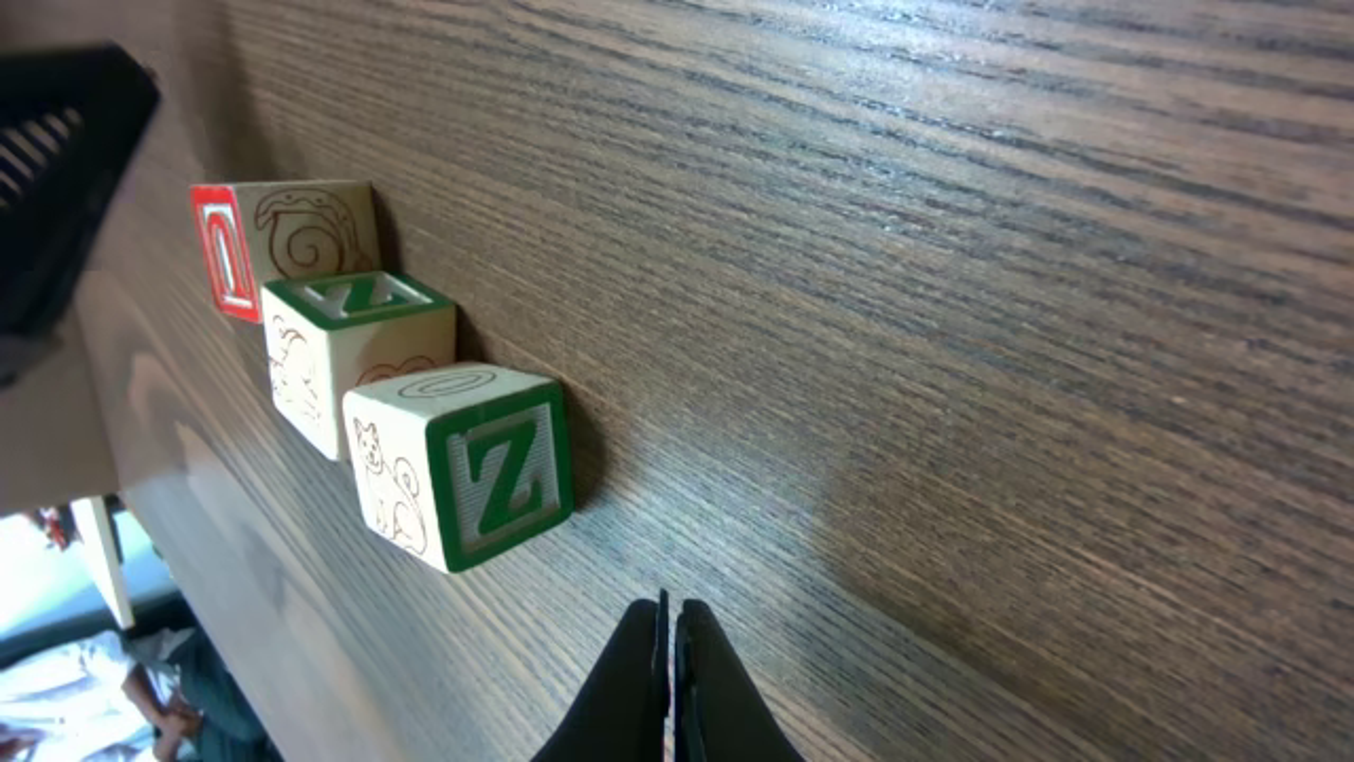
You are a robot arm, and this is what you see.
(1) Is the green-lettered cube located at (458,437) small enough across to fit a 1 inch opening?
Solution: no
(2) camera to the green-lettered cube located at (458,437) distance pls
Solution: approximately 4.6 inches
